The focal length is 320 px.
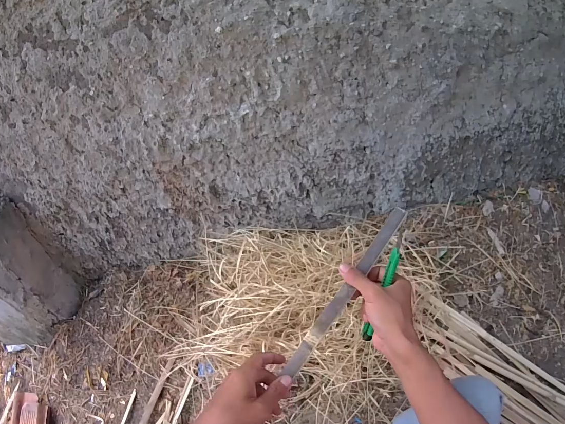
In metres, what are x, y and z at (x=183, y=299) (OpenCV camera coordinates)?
(-0.359, 0.309, 1.073)

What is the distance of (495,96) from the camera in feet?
2.79

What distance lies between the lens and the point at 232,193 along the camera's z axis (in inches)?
39.67

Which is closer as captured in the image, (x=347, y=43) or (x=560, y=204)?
(x=347, y=43)

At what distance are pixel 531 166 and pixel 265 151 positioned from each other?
111.5 cm

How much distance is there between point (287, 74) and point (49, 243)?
105.8cm

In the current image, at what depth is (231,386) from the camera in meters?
0.31

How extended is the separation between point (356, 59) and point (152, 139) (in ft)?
1.96

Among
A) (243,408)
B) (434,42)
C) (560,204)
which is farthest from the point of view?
(560,204)

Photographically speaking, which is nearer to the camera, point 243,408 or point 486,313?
point 243,408

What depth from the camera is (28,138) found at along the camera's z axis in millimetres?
741

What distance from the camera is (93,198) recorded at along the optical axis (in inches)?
36.81

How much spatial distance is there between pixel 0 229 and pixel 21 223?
0.11 m

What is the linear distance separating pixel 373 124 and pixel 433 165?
0.936 feet

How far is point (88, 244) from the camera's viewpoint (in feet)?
3.46

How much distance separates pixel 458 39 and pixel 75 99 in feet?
3.60

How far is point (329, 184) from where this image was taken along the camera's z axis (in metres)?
1.03

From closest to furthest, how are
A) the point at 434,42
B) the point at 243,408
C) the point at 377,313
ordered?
the point at 243,408 → the point at 377,313 → the point at 434,42

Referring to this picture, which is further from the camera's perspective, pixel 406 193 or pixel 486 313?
pixel 406 193

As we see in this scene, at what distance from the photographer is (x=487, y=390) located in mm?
323

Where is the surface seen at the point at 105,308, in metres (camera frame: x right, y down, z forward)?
(-0.689, 0.358, 1.050)

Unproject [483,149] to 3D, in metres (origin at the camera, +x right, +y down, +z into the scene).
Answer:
(0.735, -0.249, 0.984)

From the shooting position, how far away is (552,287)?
2.605ft
